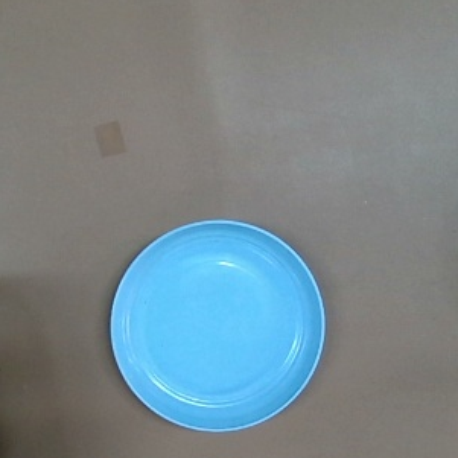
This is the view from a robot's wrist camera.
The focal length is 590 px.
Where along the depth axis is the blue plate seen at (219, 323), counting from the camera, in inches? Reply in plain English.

Seen from the camera, the blue plate seen at (219, 323) lies at a depth of 22.2 in.

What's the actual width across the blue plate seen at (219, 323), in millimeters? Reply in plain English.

The width of the blue plate seen at (219, 323) is 200 mm.

